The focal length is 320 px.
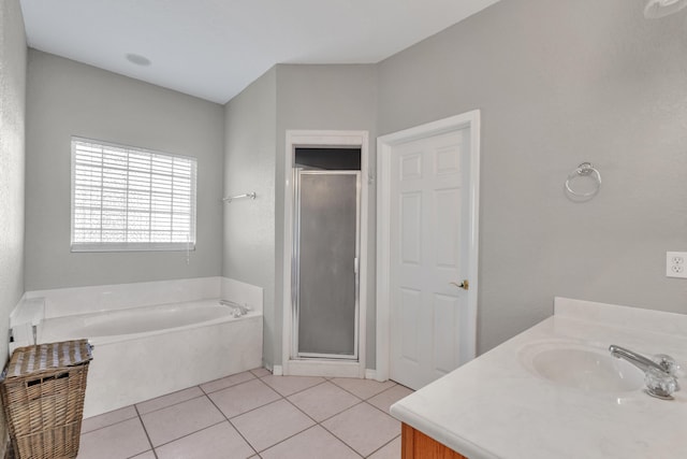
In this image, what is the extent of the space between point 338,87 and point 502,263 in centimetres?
200

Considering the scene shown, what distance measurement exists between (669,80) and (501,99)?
0.76 metres

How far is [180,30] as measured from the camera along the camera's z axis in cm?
248

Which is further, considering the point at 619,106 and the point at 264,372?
the point at 264,372

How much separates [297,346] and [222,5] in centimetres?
275

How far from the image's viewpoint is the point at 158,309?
3.33 meters

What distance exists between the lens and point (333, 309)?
3004 mm

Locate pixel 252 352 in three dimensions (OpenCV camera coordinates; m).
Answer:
(-0.85, 1.15, 3.05)

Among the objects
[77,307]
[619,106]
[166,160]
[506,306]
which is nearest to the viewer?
[619,106]

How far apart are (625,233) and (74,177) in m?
4.10

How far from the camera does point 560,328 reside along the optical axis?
61.2 inches

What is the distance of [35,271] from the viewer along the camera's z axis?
9.12 feet

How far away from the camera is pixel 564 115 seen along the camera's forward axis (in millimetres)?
1767

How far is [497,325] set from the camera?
2.04m

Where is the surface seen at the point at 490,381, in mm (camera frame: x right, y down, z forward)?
(442, 457, 979)

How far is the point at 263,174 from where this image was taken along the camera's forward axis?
3154mm

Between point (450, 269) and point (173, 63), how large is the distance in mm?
3028

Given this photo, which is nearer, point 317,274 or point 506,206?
point 506,206

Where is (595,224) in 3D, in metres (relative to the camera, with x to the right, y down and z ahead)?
(1.28, -0.03, 1.65)

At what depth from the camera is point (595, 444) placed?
0.68 m

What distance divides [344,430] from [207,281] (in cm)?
242

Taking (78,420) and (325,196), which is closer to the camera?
(78,420)

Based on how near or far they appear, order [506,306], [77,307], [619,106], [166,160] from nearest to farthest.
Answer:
1. [619,106]
2. [506,306]
3. [77,307]
4. [166,160]
